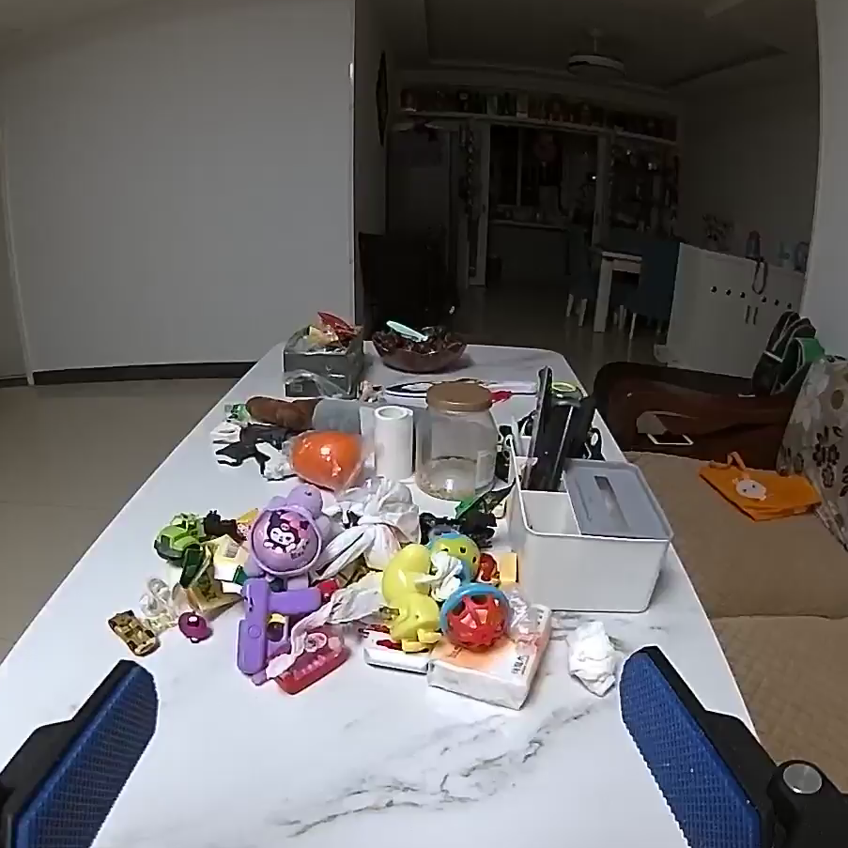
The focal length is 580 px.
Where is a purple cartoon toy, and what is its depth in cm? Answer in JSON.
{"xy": [281, 551], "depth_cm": 56.8}
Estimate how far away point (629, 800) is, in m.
0.408
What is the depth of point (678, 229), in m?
5.286
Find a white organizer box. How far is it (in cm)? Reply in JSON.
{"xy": [591, 556], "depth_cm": 57.6}
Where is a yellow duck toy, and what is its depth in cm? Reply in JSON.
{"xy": [412, 593], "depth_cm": 54.0}
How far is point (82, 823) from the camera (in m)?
0.081
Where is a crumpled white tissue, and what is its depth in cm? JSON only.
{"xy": [593, 655], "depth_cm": 51.8}
